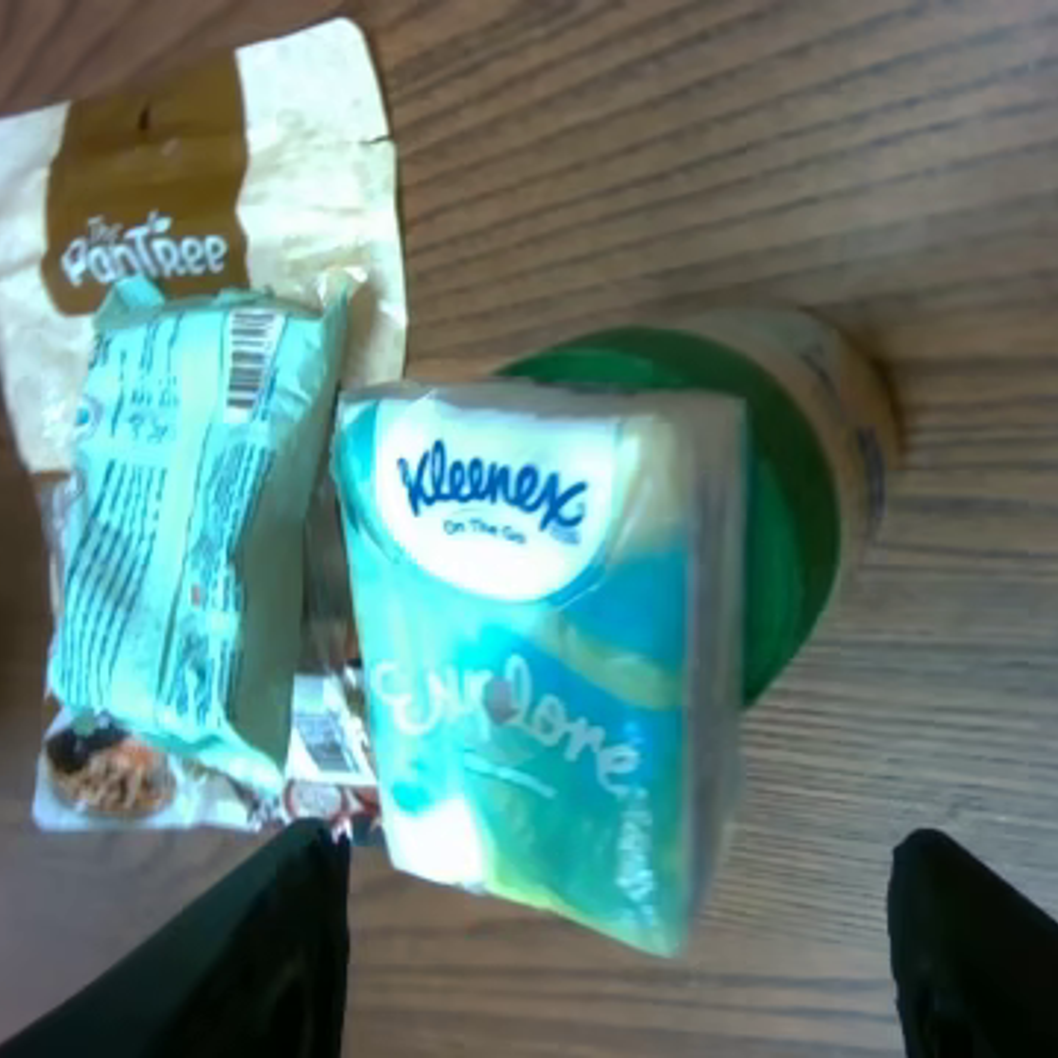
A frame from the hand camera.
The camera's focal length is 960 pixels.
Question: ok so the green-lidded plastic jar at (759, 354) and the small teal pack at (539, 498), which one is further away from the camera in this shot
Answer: Probably the green-lidded plastic jar.

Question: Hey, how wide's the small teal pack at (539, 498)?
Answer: Roughly 5.4 centimetres.

